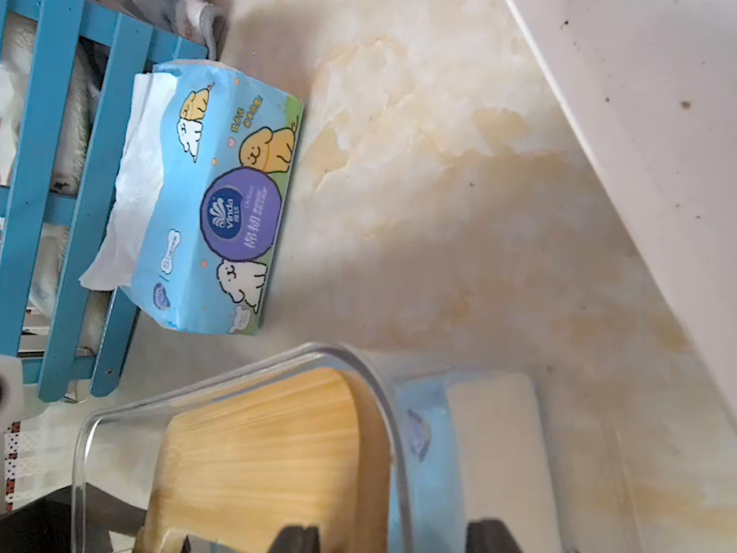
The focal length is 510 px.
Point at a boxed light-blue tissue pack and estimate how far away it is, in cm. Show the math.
Location: (203, 180)
Opposite edges: (163, 325), (234, 68)
Apparent span = sqrt((234 - 163)^2 + (325 - 68)^2) = 267 px
Real span ≈ 13.5 cm
Distance from the camera = focal length * real span / apparent span = 510 * 13.5 / 267 = 25.8 cm
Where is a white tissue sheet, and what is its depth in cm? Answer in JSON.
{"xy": [138, 180], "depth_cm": 31.1}
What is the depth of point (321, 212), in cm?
28.4
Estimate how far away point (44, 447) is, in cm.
59.2
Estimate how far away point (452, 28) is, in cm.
23.1
